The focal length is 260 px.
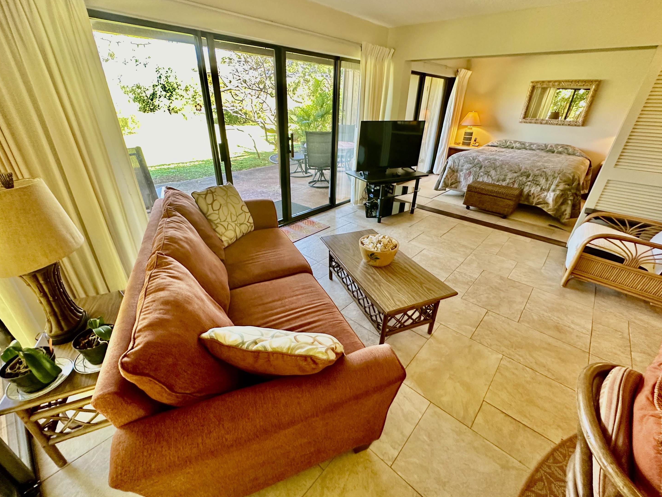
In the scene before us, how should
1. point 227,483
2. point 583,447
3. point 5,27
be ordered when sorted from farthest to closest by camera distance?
point 5,27
point 227,483
point 583,447

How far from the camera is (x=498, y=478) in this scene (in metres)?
1.20

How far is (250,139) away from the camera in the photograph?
9.23 ft

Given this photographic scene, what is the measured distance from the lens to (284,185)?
329 centimetres

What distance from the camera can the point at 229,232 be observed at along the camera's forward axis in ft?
6.63

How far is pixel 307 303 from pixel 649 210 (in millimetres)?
3409

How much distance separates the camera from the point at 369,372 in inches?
36.0

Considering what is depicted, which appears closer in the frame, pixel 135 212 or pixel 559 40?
pixel 135 212

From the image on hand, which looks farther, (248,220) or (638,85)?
(638,85)

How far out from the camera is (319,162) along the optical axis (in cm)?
372

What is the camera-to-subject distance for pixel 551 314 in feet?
6.97

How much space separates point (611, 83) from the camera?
14.5 ft

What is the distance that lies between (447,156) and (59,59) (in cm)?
646

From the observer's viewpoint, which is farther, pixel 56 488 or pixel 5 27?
pixel 5 27

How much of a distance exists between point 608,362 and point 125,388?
2621mm

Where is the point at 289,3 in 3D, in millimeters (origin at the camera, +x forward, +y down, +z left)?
(2500, -2352, 403)

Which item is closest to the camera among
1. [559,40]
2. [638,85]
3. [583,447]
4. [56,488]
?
[583,447]

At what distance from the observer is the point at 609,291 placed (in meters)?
2.41

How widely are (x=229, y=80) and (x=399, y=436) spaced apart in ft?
10.1

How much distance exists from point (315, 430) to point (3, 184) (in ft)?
4.85

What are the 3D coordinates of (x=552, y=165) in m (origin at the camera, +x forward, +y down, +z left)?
(3.83, -1.21, -3.23)

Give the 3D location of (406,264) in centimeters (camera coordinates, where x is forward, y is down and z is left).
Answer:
(192, 11, -55)

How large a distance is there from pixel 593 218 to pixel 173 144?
4.09m
